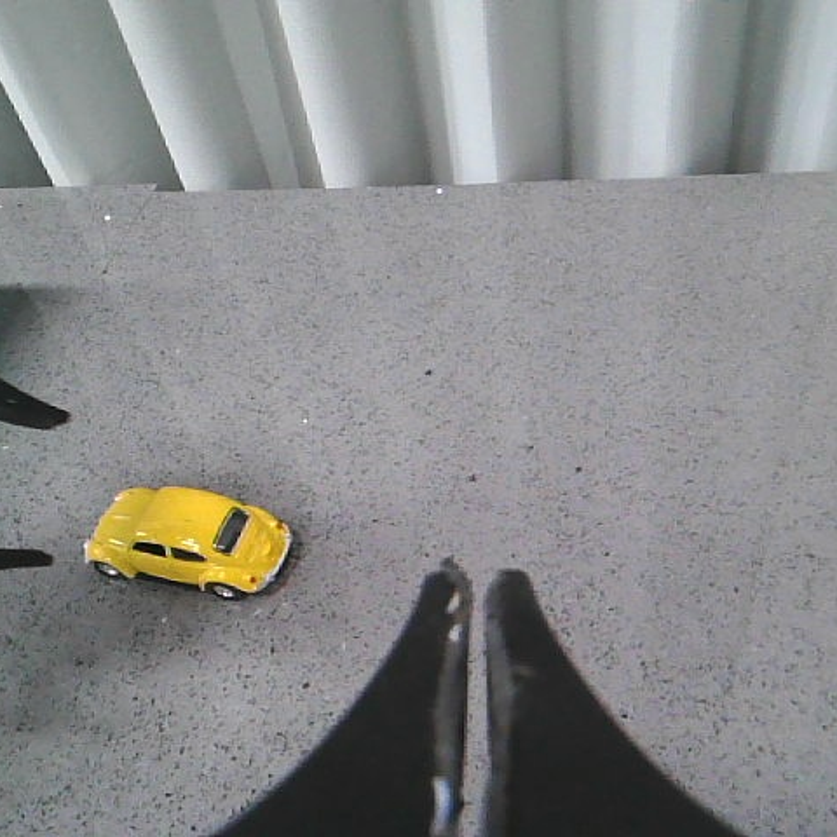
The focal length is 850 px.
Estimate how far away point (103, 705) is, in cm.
41.4
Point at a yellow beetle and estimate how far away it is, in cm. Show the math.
Location: (190, 536)
Endpoints: (99, 522), (284, 558)
Span in the image = √((284 − 99)² + (558 − 522)²) = 188 px
Real span ≈ 10.3 cm
Distance = focal length × real span ÷ span in the image = 850 × 10.3 ÷ 188 = 46.6 cm
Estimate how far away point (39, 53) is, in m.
0.673
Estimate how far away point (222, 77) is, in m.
0.677
